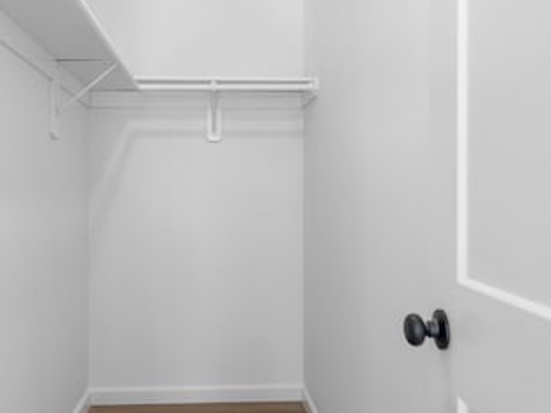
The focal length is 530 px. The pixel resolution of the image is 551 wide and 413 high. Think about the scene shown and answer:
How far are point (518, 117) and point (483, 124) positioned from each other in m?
0.08

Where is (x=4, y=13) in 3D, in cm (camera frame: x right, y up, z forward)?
(-79, 56, 147)

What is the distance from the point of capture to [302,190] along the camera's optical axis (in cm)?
272

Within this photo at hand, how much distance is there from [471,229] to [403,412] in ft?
2.45

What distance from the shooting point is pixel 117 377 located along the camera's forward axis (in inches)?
104

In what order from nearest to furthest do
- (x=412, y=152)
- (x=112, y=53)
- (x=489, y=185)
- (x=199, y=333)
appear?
(x=489, y=185), (x=412, y=152), (x=112, y=53), (x=199, y=333)

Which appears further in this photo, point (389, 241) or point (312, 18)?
point (312, 18)

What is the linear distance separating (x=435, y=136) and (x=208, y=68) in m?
1.97

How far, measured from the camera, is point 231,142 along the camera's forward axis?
8.72ft

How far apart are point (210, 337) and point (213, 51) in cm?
144

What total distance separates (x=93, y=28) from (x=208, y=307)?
1.57 metres

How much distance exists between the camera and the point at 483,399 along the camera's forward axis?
71 centimetres

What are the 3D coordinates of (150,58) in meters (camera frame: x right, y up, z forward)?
(-0.63, 0.74, 2.60)

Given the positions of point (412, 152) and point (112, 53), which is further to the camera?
point (112, 53)

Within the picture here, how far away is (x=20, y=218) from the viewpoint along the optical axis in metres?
1.65

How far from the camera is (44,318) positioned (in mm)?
1908

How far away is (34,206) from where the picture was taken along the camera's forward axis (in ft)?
5.87

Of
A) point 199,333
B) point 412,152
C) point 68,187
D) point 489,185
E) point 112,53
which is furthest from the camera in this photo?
point 199,333

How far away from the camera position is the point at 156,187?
103 inches

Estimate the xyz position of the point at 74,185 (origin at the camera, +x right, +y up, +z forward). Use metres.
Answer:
(-0.91, 0.09, 2.32)

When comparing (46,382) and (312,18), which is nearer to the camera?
(46,382)

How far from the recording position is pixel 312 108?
248 centimetres

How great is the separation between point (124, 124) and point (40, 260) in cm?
93
